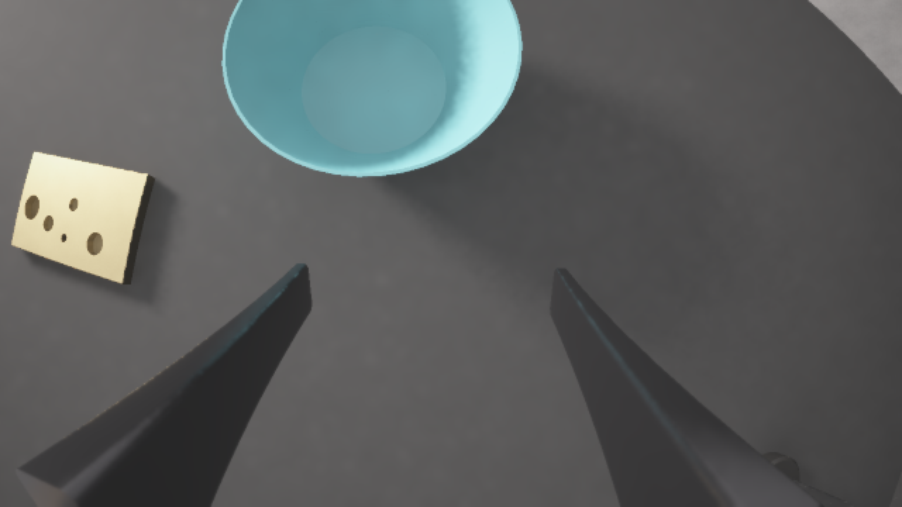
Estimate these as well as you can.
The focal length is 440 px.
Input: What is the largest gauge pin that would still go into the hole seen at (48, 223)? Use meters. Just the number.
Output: 0.012
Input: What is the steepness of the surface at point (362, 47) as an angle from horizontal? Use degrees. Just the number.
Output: 0
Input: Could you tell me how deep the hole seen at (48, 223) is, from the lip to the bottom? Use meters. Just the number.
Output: 0.006
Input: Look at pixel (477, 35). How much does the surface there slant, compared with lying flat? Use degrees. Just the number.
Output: 65
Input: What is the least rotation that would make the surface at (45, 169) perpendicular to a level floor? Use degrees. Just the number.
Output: 90
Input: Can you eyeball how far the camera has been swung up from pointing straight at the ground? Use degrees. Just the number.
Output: 9
